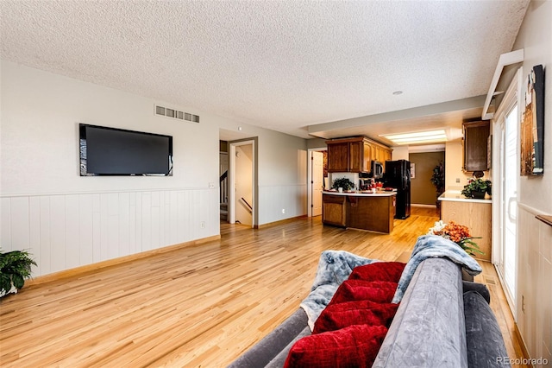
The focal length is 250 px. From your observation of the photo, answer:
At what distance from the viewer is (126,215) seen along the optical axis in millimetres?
3654

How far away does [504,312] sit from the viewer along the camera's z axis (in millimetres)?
2262

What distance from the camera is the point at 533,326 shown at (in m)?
1.55

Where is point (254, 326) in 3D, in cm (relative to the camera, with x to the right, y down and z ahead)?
(-18, 119, 206)

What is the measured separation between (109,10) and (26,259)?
2.64m

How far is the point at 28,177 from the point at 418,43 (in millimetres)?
4417

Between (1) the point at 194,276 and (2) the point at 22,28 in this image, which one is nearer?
(2) the point at 22,28

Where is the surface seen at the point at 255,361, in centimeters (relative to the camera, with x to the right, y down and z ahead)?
(-8, 72, 99)

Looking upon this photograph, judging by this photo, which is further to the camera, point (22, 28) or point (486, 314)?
point (22, 28)

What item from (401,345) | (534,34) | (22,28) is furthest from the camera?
(22,28)

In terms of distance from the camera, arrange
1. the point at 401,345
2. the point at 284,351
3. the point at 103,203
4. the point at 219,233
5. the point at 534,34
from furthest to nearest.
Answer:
the point at 219,233, the point at 103,203, the point at 534,34, the point at 284,351, the point at 401,345

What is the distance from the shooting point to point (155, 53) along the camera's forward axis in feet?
8.30

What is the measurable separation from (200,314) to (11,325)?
1559 mm

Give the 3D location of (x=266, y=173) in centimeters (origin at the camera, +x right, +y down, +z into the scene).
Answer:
(-25, -27, 619)

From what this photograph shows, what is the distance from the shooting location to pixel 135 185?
3.77 metres

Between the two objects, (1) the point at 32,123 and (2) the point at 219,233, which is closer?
(1) the point at 32,123

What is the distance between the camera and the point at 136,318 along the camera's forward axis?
85.8 inches

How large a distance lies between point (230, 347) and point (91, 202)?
9.23 ft

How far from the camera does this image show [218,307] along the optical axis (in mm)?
2359

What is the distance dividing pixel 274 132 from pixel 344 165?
1.97 m

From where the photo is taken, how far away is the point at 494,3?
5.88 feet

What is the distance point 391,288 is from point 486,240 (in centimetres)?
342

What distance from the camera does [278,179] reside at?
6.59 metres
